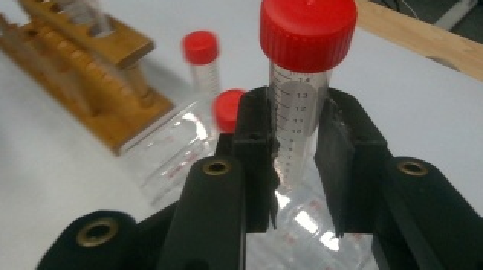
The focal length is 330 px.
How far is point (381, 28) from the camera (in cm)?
44.4
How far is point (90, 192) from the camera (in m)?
0.265
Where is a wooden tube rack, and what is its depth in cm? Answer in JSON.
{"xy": [81, 64], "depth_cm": 34.8}
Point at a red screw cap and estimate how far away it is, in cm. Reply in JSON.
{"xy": [228, 99], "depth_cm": 15.6}
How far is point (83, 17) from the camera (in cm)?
28.3
